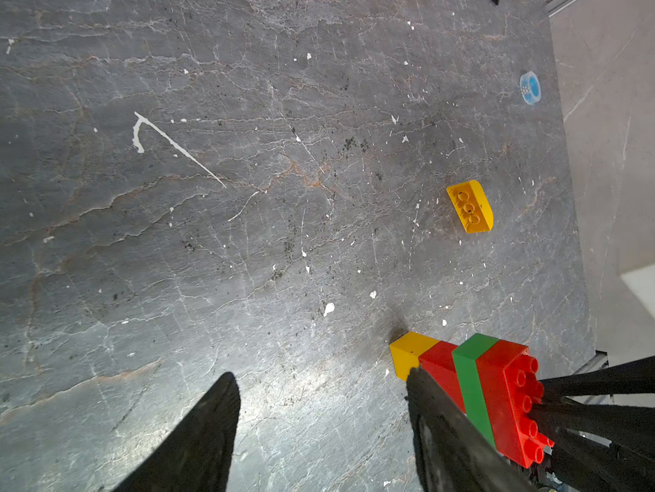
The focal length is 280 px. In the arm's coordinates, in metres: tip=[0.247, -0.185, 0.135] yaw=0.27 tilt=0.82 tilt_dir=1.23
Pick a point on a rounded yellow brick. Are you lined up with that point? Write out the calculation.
Rounded yellow brick: at (470, 207)
Spot straight below the gripper: (235, 337)
Offset right in the picture: about 0.273 m
Offset up in the picture: about 0.123 m
Picture right, in the arm's axes = (cos(yaw), sin(yaw)) = (cos(0.27), sin(0.27)) = (0.964, 0.267)
Picture up, in the arm's axes = (-sin(yaw), cos(yaw)) = (-0.267, 0.964)
Move = offset right * picture right + offset up * picture up = 0.273 * (0.964, 0.267) + 0.123 * (-0.267, 0.964) = (0.230, 0.191) m
New position = tip + move = (0.247, -0.185) + (0.230, 0.191) = (0.477, 0.006) m
Length of the move = sqrt(0.230^2 + 0.191^2) = 0.299 m
Lined up (within 0.02 m)? 0.299 >= 0.02, so no
